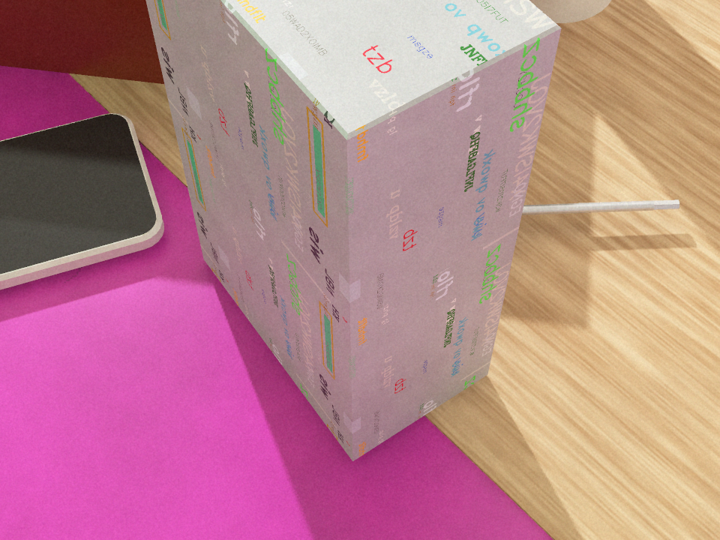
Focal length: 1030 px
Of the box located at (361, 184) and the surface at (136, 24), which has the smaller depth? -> the box located at (361, 184)
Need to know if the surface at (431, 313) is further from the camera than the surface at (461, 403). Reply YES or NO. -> NO
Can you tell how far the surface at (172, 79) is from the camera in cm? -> around 30.2 centimeters
